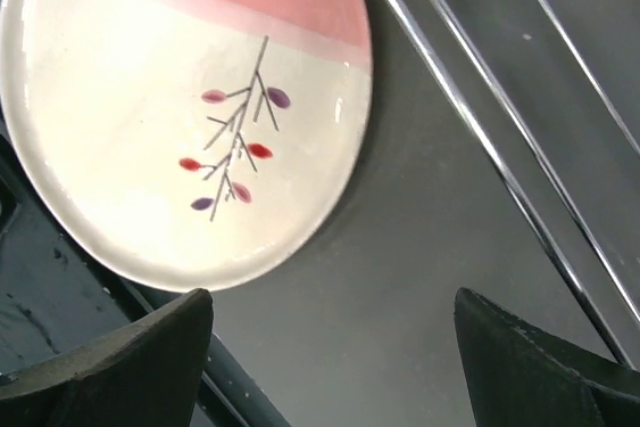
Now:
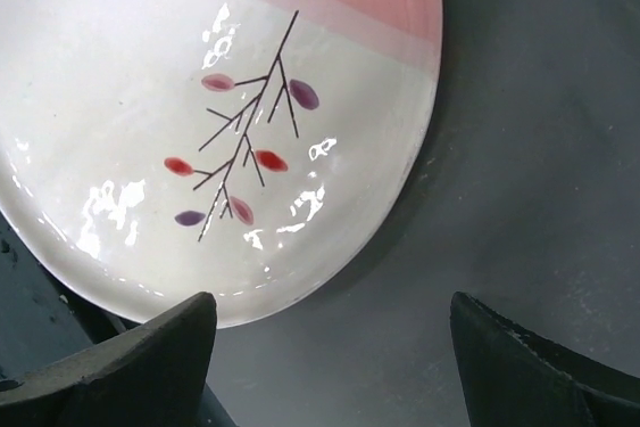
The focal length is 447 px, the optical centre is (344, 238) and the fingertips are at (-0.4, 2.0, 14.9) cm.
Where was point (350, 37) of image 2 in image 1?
[307, 51]
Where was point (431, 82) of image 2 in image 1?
[367, 76]
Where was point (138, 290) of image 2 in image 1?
[168, 267]
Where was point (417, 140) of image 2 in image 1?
[363, 119]
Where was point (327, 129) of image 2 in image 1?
[299, 121]
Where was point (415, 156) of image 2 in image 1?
[363, 132]
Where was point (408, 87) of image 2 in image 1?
[352, 82]
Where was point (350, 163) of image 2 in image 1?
[317, 144]
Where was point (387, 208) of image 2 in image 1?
[347, 176]
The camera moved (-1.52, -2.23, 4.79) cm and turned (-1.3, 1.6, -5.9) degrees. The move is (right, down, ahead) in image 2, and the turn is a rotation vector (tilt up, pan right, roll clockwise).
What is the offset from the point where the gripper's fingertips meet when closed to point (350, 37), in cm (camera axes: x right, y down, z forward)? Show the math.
Match in image 1: (307, 51)
Lens distortion: small
Without the rotation = (307, 51) rotated by (1.3, -1.6, 5.9) degrees = (314, 35)
Parallax in x = 314 - 350 = -36 px
Pixels from centre = 314 - 344 = -30 px
Depth = (focal length * move right - pixels from centre * move ahead) / parallax = (447 * (-1.52) - (-30) * 4.79) / (-36) = (-679.44 - (-143.7)) / (-36) = -535.74 / (-36) = 14.9 cm
Right of the camera = (x - centre x) * depth / focal length = (350 - 344) * 14.9 / 447 = 0.2 cm
Down from the camera = (y - centre y) * depth / focal length = (37 - 238) * 14.9 / 447 = -6.7 cm
Offset = (right, down, depth) - fingertips = (0.2, -6.7, 14.9) - (-0.4, 2.0, 14.9) = (0.6, -8.7, 0.0) cm
Would the fingertips close on that exact spot? no
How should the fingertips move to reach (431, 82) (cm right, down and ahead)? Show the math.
Match in image 1: (367, 76)
Lens distortion: small
Without the rotation = (367, 76) rotated by (1.3, -1.6, 5.9) degrees = (372, 67)
Parallax in x = 372 - 431 = -59 px
Pixels from centre = 372 - 344 = 28 px
Depth = (focal length * move right - pixels from centre * move ahead) / parallax = (447 * (-1.52) - 28 * 4.79) / (-59) = (-679.44 - 134.12) / (-59) = -813.56 / (-59) = 13.8 cm
Right of the camera = (x - centre x) * depth / focal length = (431 - 344) * 13.8 / 447 = 2.7 cm
Down from the camera = (y - centre y) * depth / focal length = (82 - 238) * 13.8 / 447 = -4.8 cm
Offset = (right, down, depth) - fingertips = (2.7, -4.8, 13.8) - (-0.4, 2.0, 14.9) = (3.1, -6.8, -1.1) cm
Would the fingertips close on that exact spot? no
